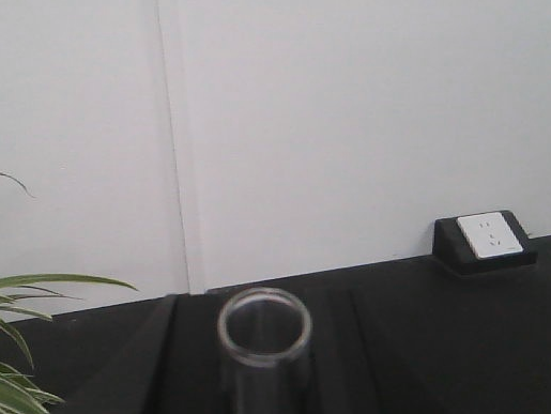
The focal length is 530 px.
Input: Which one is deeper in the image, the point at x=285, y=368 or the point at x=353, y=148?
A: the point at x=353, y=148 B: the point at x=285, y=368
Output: A
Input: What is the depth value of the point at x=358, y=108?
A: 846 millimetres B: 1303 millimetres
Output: A
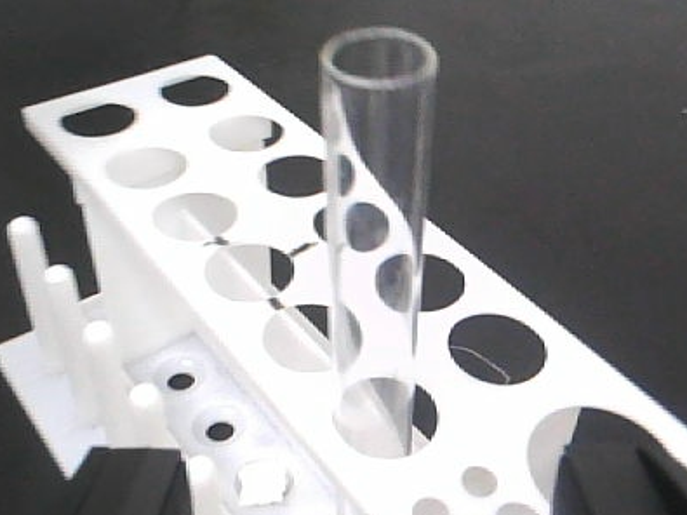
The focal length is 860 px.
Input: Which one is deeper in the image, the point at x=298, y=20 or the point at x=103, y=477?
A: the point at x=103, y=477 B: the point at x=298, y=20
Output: B
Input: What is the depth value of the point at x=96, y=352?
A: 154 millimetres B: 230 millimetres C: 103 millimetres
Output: B
